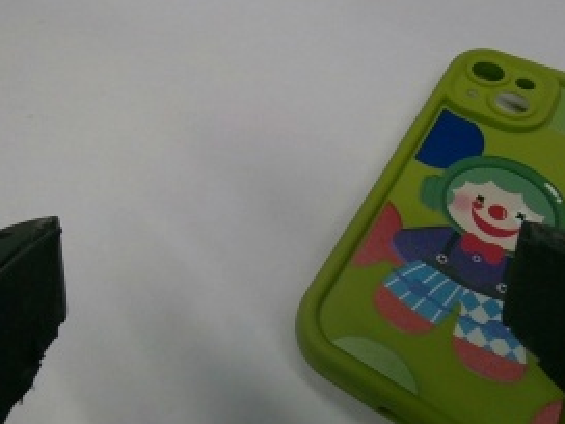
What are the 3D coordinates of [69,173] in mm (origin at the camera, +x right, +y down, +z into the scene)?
(-86, -16, 175)

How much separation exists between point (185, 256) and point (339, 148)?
74mm

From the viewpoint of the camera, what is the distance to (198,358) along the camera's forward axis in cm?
13.7

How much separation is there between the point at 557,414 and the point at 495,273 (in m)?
0.039

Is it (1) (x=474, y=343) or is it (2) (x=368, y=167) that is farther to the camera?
(2) (x=368, y=167)

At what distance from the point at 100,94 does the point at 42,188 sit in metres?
0.054

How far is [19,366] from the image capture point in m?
0.068

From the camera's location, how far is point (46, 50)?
0.217 metres

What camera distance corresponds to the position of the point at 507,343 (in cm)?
13.2

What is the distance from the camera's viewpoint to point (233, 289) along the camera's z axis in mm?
149

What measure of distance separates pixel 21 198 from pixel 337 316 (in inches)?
5.06

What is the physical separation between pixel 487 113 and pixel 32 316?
0.166 meters

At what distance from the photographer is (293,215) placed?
16.5cm

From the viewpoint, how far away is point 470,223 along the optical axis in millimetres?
152

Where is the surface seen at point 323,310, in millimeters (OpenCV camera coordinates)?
(12, 29, 136)

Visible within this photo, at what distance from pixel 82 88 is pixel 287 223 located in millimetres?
120

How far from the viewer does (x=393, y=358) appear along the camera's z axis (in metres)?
0.129

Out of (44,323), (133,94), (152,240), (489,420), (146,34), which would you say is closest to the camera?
(44,323)

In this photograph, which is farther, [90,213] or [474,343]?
[90,213]

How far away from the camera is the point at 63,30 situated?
0.226 metres

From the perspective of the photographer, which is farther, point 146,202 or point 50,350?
point 146,202

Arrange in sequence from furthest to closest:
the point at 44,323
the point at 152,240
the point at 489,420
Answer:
the point at 152,240 → the point at 489,420 → the point at 44,323

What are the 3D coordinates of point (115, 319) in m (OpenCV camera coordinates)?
(-0.055, 0.035, 0.144)
